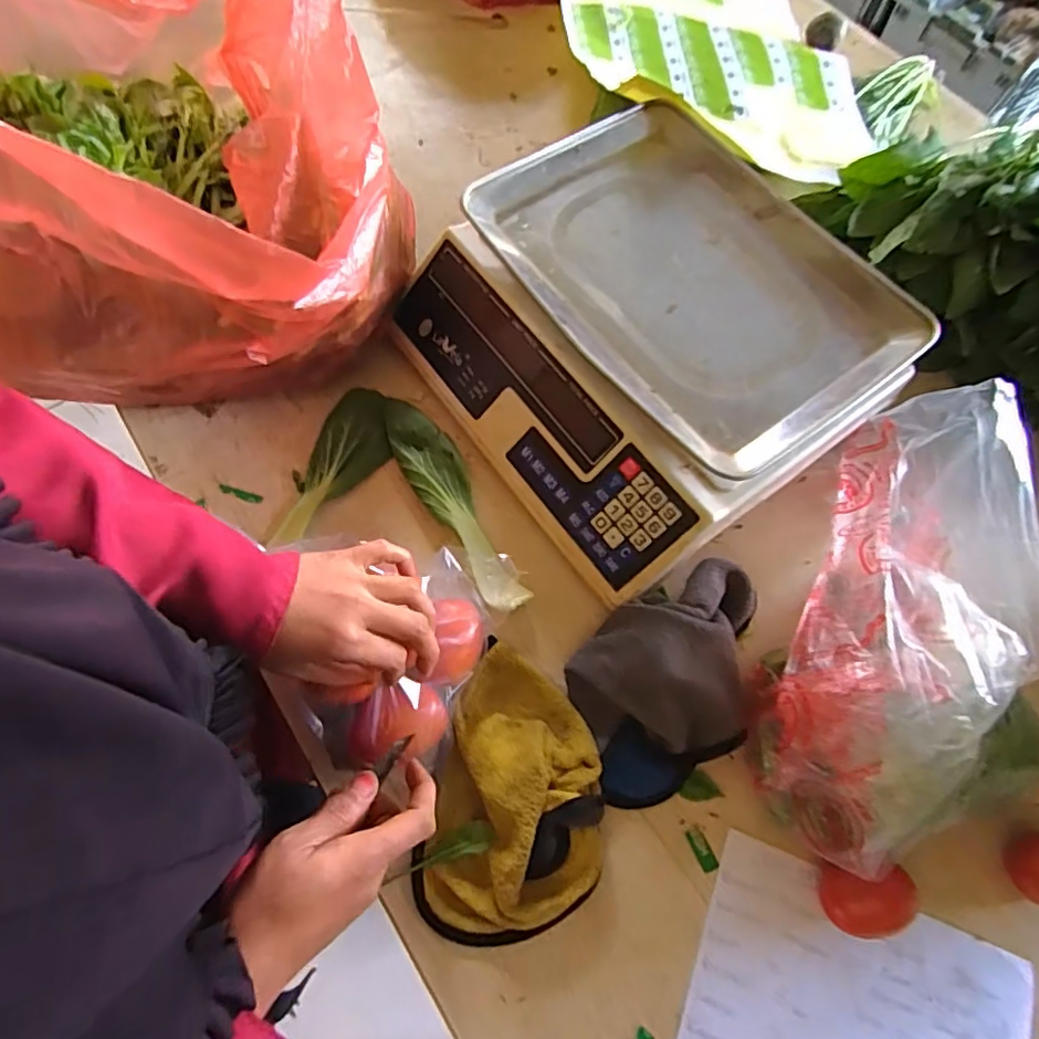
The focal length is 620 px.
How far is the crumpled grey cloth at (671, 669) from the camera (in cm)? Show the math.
Edges: (735, 565), (607, 804)
Actual size ≈ 19.8 cm
Size in the image = √((735 − 607)² + (804 − 565)²) = 271 px
Distance from the camera = focal length × actual size / size in the image = 620 × 19.8 / 271 = 45.3 cm
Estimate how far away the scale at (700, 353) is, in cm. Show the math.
Edges: (486, 461), (798, 208)
Actual size ≈ 34.7 cm
Size in the image = √((798 − 486)² + (461 − 208)²) = 402 px
Distance from the camera = focal length × actual size / size in the image = 620 × 34.7 / 402 = 53.5 cm
